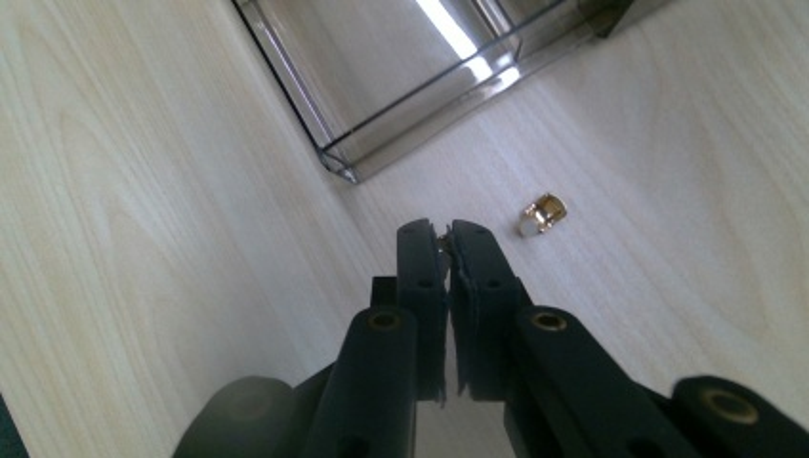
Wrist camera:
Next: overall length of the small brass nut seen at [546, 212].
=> 16 millimetres
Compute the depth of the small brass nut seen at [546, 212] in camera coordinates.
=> 132 millimetres
